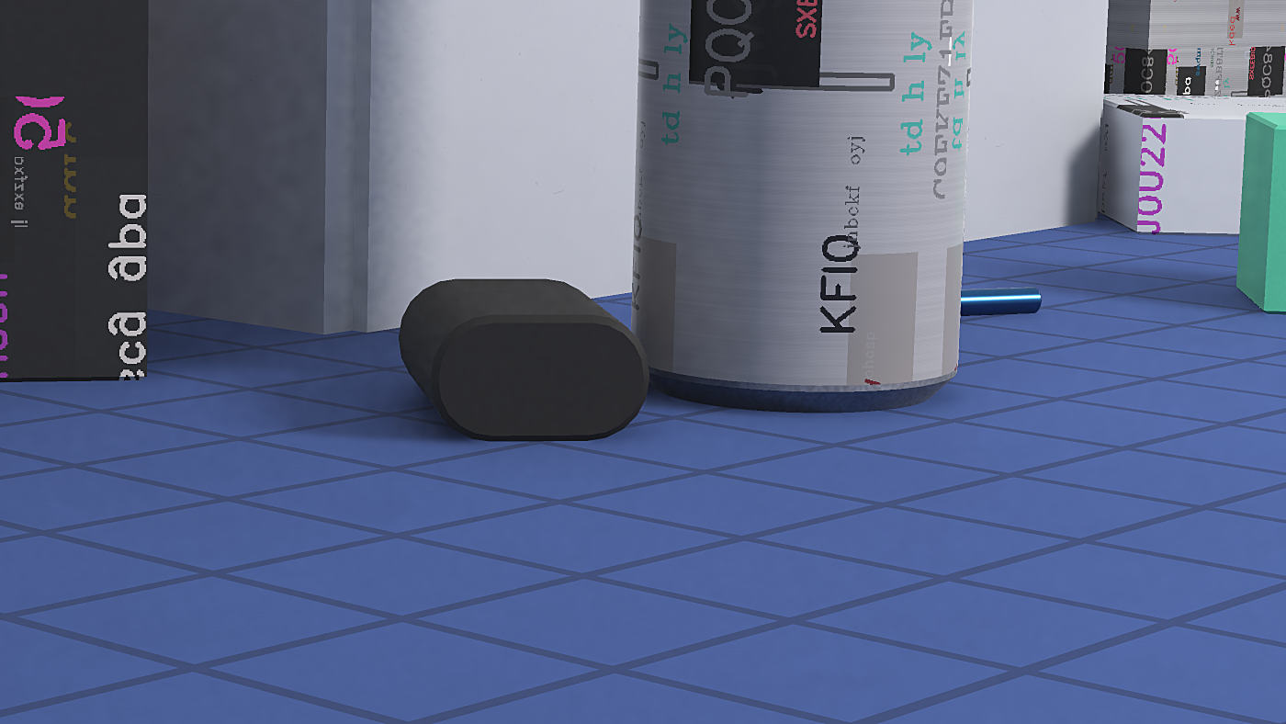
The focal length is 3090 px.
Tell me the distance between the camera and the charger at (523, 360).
0.446 m
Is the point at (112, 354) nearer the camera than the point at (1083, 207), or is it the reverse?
the point at (112, 354)
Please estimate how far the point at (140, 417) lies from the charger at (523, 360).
0.060 m
